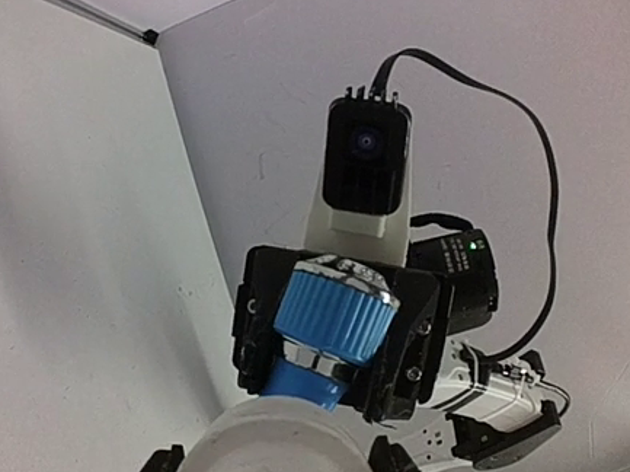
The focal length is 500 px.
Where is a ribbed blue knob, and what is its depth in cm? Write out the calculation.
Position in the image: (338, 309)
Opposite edges: (277, 315), (373, 353)
Size in the image = sqrt((373 - 277)^2 + (353 - 315)^2) = 103 px
True size: about 3.4 cm
Distance from the camera = focal length * true size / size in the image = 500 * 3.4 / 103 = 16.5 cm
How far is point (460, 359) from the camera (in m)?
0.390
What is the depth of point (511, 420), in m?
0.422
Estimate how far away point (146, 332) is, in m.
0.568
